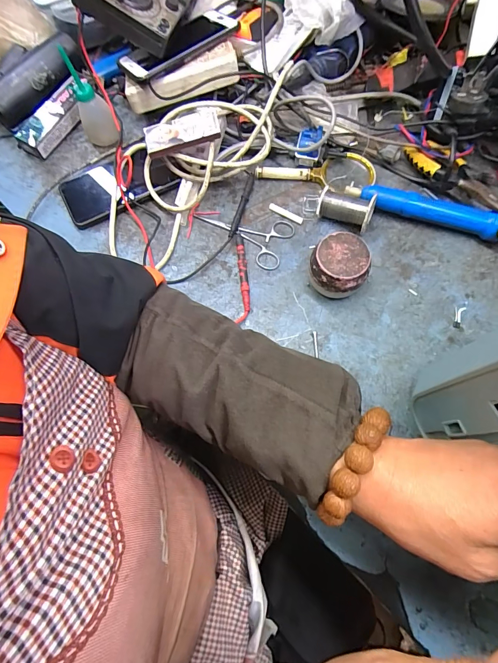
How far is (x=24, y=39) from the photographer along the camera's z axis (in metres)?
0.515

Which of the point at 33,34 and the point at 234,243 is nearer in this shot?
the point at 234,243

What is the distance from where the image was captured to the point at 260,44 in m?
0.469

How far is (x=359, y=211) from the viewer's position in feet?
1.372

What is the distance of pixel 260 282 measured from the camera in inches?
16.61

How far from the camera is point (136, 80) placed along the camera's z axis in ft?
1.465

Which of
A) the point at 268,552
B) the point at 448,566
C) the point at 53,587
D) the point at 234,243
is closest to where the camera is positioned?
the point at 53,587

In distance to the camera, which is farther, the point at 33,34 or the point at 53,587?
the point at 33,34

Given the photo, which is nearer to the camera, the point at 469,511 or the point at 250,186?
the point at 469,511

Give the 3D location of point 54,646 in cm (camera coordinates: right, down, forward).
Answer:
(-9.7, 15.7, 17.6)

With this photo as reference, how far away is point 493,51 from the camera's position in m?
0.429

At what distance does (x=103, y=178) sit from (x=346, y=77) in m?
0.358

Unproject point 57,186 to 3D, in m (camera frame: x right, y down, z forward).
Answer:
(-0.252, -0.190, 0.466)

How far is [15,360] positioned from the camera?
214 millimetres

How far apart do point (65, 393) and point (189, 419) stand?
0.096m

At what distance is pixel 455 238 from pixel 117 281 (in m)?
0.395

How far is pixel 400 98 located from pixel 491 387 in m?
0.453

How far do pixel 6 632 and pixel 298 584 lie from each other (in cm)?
40.2

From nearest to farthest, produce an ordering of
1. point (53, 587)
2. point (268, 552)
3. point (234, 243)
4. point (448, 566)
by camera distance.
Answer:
point (53, 587), point (448, 566), point (234, 243), point (268, 552)

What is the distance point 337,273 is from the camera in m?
0.361

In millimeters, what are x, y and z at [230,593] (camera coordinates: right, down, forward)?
(-21, 294, 398)

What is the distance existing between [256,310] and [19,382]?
250mm

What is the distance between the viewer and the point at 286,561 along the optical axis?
1.563 feet
